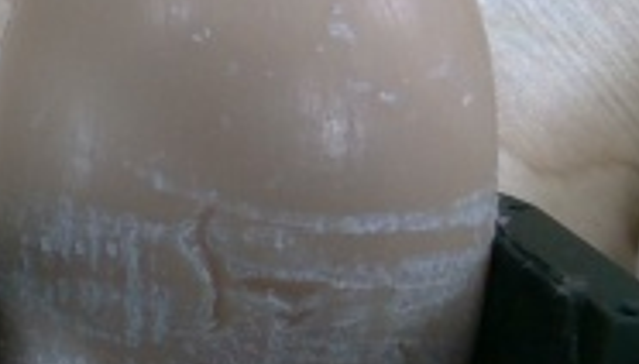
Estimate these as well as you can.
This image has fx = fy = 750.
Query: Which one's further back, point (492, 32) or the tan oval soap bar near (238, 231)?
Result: point (492, 32)
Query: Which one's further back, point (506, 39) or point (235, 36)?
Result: point (506, 39)
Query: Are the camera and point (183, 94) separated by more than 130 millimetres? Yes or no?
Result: no
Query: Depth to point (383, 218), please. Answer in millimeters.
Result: about 69 millimetres
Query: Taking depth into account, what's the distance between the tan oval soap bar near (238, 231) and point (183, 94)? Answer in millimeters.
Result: about 13 millimetres
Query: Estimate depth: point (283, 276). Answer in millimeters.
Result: about 68 millimetres
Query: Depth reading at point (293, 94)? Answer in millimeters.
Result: about 65 millimetres
